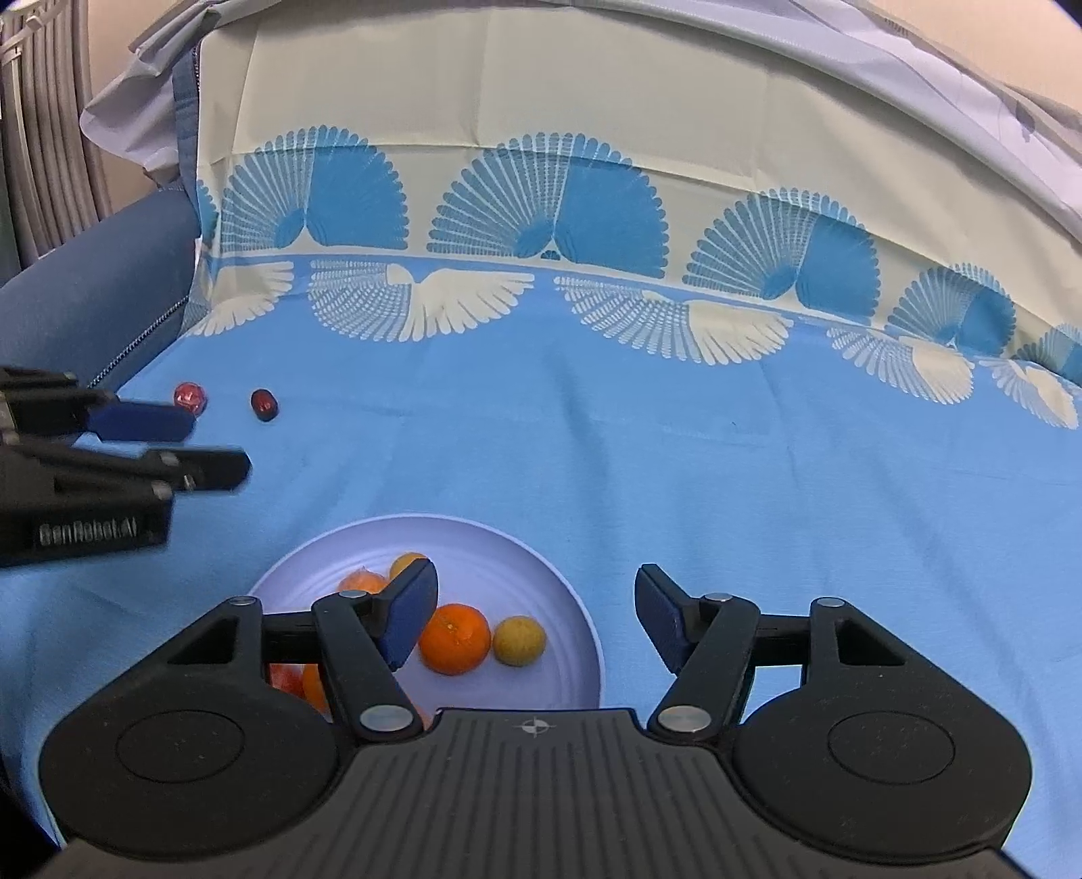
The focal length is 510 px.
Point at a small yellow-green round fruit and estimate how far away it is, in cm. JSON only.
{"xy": [520, 639], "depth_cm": 24.0}
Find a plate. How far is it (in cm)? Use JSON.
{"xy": [490, 572], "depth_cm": 28.4}
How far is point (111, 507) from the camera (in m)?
0.107
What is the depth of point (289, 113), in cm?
45.3
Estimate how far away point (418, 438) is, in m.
0.380
